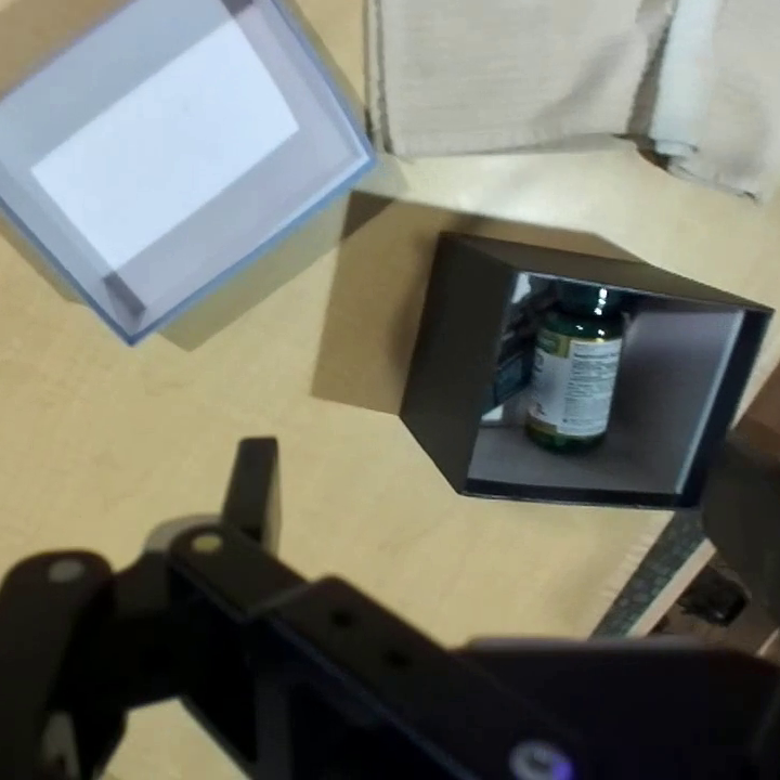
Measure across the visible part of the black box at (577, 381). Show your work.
True span ≈ 18.6 cm
Opposite edges: (413, 356), (737, 407)
Span in the image = √((737 - 413)² + (407 - 356)²) = 328 px
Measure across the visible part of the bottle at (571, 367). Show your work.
True span ≈ 4.8 cm
Opposite edges: (535, 362), (615, 374)
Span in the image = √((615 - 535)² + (374 - 362)²) = 81 px
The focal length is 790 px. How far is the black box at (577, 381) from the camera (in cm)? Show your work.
Distance = focal length · true span / span in the image = 790 · 18.6 / 328 = 44.8 cm
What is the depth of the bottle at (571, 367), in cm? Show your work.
Distance = focal length · true span / span in the image = 790 · 4.8 / 81 = 46.8 cm
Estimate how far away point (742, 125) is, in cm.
48.5
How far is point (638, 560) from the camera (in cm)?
61.3
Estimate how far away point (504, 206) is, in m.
0.48
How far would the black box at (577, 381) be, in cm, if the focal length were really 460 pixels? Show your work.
Distance = focal length · true span / span in the image = 460 · 18.6 / 328 = 26.1 cm
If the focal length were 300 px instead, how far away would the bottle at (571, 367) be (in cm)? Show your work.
Distance = focal length · true span / span in the image = 300 · 4.8 / 81 = 17.8 cm
